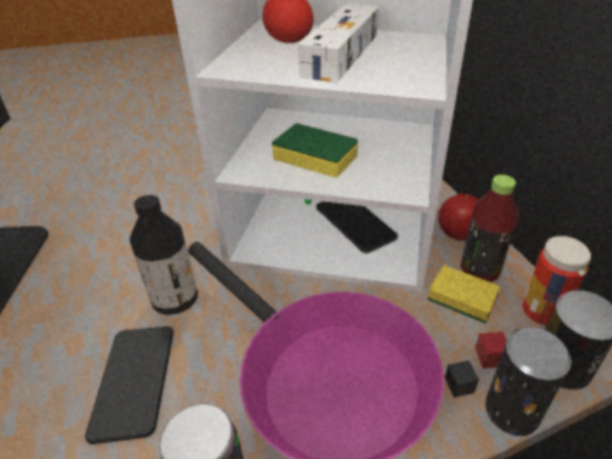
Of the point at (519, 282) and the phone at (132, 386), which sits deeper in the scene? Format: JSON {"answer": "point at (519, 282)"}
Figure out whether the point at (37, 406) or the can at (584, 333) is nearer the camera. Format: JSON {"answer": "can at (584, 333)"}
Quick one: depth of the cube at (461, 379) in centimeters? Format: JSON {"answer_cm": 55.9}
